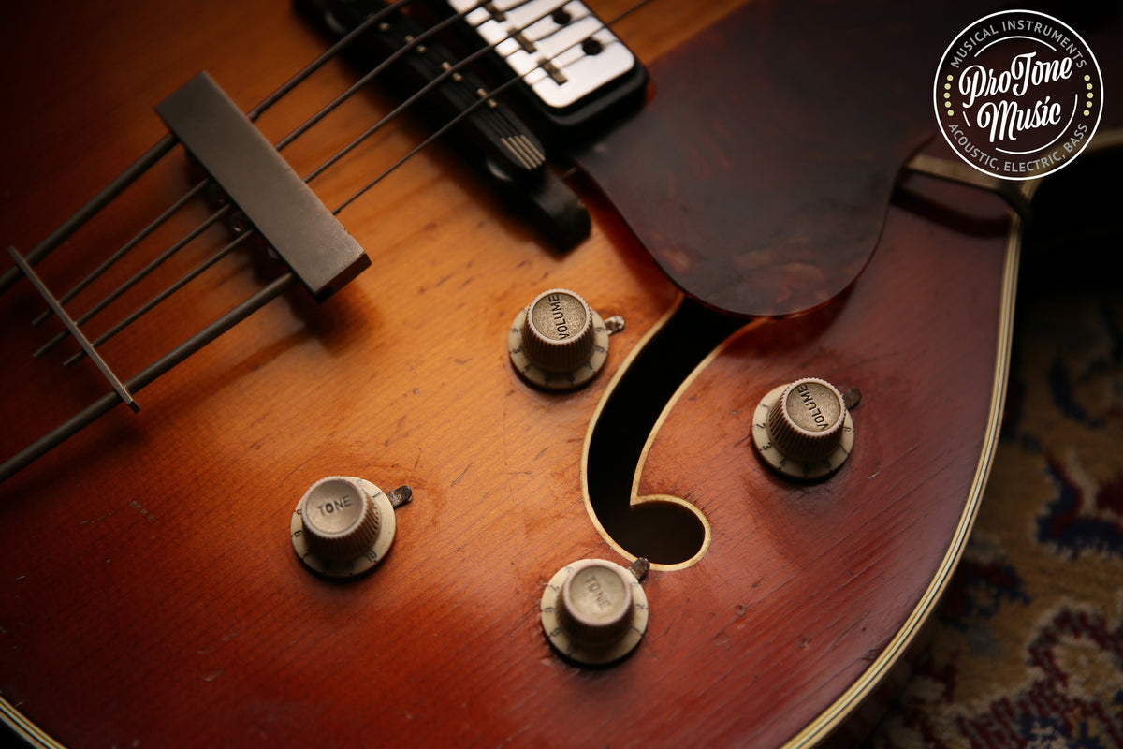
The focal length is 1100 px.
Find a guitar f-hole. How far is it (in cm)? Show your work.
Position in the image: (634, 432)
Edge pixels: (627, 552), (685, 299)
Span in pixels = √((685 − 627)² + (552 − 299)²) = 260 px
True span ≈ 7.1 cm
Depth = focal length × true span / span in pixels = 1100 × 7.1 / 260 = 30.0 cm
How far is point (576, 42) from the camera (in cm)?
28.1
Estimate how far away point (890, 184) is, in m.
0.281
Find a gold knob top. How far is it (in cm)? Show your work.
Position in the image: (803, 429)
Edge pixels: (762, 399), (846, 458)
Span in pixels = √((846 − 762)² + (458 − 399)²) = 103 px
True span ≈ 2.4 cm
Depth = focal length × true span / span in pixels = 1100 × 2.4 / 103 = 25.6 cm
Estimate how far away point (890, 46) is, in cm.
29.7
